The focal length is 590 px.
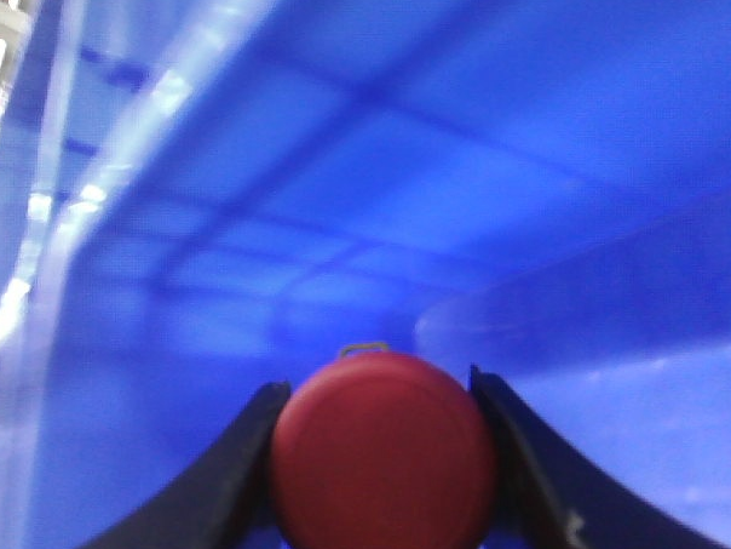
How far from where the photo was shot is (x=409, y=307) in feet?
0.896

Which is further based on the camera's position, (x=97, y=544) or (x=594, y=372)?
(x=594, y=372)

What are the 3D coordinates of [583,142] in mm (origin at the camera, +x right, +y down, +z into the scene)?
(54, -33, 147)

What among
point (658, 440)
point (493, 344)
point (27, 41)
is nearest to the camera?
point (658, 440)

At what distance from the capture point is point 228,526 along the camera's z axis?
0.234 feet

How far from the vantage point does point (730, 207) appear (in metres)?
0.181

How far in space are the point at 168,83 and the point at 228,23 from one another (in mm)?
27

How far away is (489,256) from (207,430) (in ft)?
0.394

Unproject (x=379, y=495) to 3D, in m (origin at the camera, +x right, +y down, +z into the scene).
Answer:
(0.002, 0.033, 0.090)

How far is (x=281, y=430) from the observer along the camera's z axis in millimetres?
94

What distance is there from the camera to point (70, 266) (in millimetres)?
198

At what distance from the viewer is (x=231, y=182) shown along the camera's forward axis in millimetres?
156

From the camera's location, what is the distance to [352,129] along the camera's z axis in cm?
13.6

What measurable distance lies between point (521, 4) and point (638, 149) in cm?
6.6

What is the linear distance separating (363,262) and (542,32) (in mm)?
118

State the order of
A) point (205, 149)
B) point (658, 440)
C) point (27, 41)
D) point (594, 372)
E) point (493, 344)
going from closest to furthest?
point (205, 149) < point (658, 440) < point (594, 372) < point (493, 344) < point (27, 41)

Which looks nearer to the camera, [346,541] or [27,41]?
[346,541]

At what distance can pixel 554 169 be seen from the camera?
0.521ft

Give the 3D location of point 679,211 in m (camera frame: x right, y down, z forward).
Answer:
(0.099, -0.020, 0.188)

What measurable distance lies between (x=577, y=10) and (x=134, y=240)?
0.141 metres

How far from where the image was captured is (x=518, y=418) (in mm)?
93

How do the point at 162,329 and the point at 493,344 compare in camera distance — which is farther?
the point at 493,344

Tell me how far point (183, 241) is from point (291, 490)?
118 millimetres
